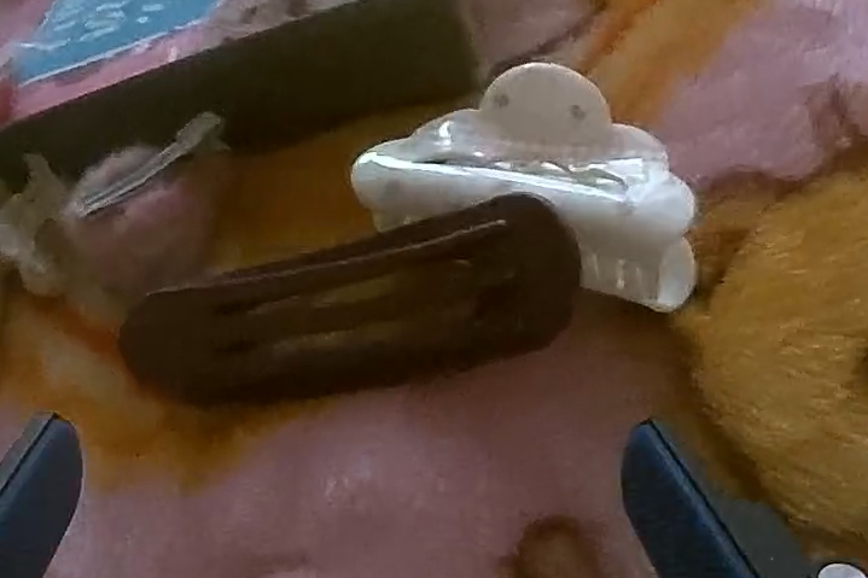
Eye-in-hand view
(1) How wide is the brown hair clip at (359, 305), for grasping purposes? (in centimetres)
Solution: About 3.2 centimetres.
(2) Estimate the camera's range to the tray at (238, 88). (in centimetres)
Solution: About 21.0 centimetres.
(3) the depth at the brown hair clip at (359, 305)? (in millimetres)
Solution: About 158 millimetres.
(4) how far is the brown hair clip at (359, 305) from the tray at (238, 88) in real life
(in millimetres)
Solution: About 84 millimetres.
